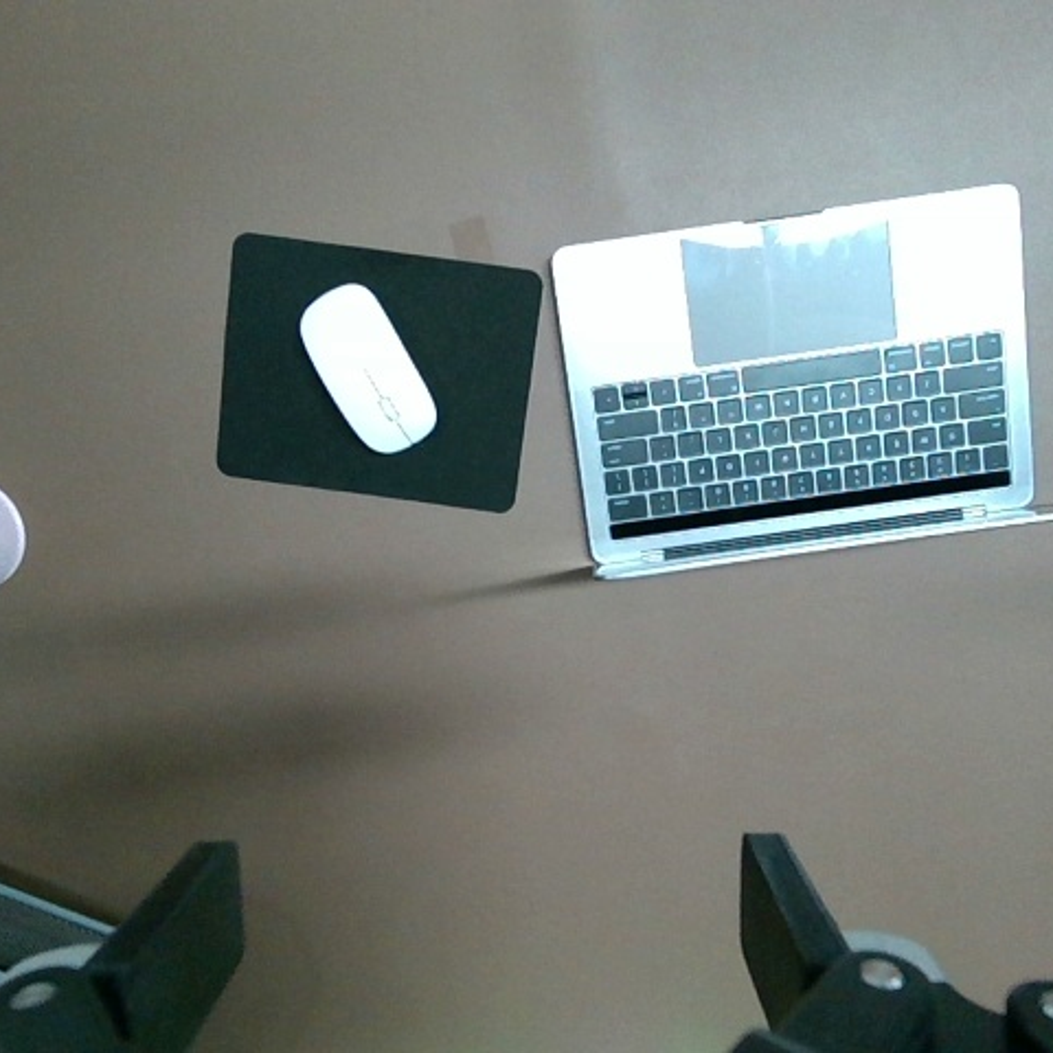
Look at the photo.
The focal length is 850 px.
How wide is the laptop from the gripper's point of view? A rough figure will do.
The real width of the laptop is roughly 301 millimeters.
From this vantage point, how far off is the laptop? A rough figure will do.
From where the picture was taken, the laptop is about 560 millimeters away.
